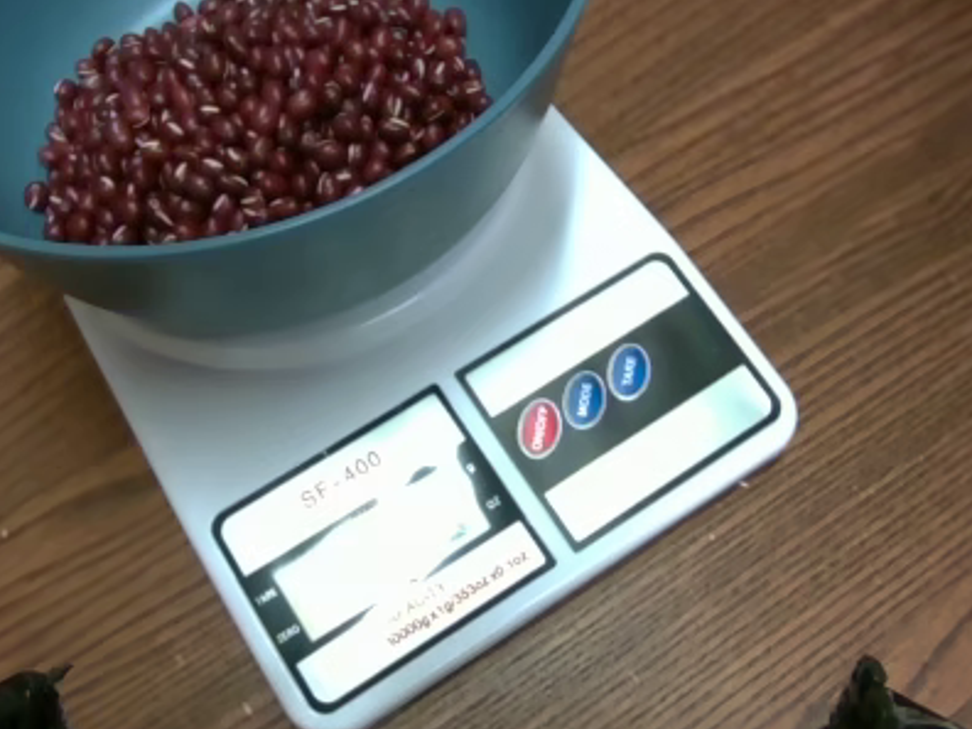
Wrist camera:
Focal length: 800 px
Estimate the display near [384, 543]'s real width, not how big it looks in the image.
(1) 6.7 cm
(2) 11.3 cm
(3) 4.0 cm
Answer:
(1) 6.7 cm
Straight-line distance, the scale near [420, 457] to the display near [384, 543]?
Answer:
2.4 cm.
